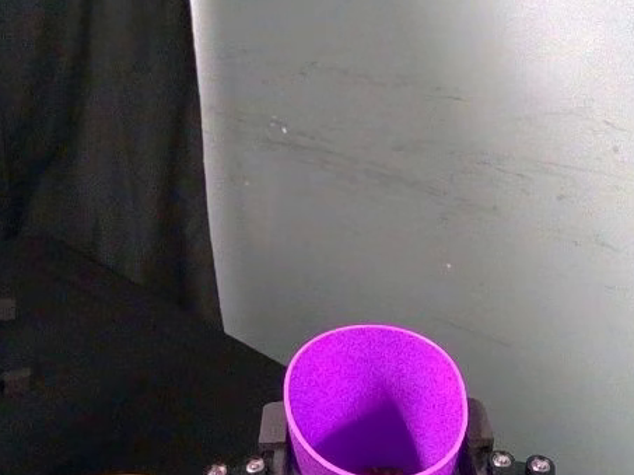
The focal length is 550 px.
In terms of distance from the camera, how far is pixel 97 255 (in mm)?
983

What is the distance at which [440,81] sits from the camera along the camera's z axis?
0.72 meters

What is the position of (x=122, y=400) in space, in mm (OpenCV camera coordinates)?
(-194, 162, 560)

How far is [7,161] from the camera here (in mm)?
848

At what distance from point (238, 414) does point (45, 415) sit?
0.18m

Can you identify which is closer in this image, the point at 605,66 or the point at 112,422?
the point at 112,422

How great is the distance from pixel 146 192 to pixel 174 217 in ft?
0.23

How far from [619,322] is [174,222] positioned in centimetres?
70.5

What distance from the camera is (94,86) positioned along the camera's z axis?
0.89 m

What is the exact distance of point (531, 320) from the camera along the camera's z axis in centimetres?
73.2

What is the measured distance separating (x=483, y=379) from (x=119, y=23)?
786 mm

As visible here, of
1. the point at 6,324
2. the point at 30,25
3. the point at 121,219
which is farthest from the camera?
the point at 121,219

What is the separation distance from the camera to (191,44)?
86.9 cm

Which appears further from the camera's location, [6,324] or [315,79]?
[315,79]

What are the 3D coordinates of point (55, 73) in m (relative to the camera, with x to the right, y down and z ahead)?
(-0.401, -0.252, 0.846)

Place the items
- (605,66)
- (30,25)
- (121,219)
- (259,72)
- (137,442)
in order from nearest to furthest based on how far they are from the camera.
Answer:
(137,442) → (605,66) → (30,25) → (259,72) → (121,219)

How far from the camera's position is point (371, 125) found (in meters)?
0.80

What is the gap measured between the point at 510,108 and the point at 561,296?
9.76 inches

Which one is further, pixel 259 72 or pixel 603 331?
pixel 259 72

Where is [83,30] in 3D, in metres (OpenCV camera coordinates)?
(-0.361, -0.321, 0.848)

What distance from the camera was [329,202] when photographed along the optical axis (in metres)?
0.89

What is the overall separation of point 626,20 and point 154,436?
63.8cm

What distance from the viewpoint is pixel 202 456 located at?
0.50 metres
